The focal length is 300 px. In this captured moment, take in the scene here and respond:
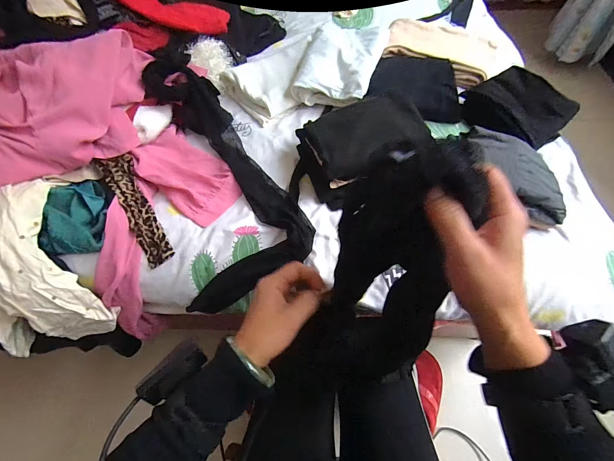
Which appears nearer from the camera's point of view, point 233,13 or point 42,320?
point 42,320

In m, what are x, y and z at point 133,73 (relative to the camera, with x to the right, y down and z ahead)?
(-0.326, -0.296, 0.564)

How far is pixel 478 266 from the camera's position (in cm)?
21.4

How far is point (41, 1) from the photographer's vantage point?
1.795 ft

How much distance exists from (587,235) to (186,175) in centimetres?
65.0

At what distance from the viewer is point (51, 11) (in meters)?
0.55

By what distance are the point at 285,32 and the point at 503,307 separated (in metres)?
0.87

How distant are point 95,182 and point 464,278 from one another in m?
0.60

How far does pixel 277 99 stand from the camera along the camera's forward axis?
0.64m

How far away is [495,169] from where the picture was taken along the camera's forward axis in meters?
0.24

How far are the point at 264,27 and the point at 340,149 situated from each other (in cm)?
55.5

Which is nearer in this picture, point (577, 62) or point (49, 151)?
point (49, 151)

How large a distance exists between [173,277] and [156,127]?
1.015ft

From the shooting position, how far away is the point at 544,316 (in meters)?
0.41

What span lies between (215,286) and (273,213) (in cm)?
14.7

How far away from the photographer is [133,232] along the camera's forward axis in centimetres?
48.3

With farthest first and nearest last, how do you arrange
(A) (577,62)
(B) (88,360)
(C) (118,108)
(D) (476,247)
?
(A) (577,62) > (B) (88,360) > (C) (118,108) > (D) (476,247)

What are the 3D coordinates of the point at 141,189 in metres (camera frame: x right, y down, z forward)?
(-0.293, -0.072, 0.529)

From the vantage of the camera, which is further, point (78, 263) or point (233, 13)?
point (233, 13)

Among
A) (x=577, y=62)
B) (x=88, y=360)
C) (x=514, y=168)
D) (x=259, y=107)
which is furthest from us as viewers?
(x=577, y=62)

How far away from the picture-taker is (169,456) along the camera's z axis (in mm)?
275

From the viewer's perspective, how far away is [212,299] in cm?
47.1

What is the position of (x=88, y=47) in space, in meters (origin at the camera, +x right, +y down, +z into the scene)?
(-0.376, -0.314, 0.515)
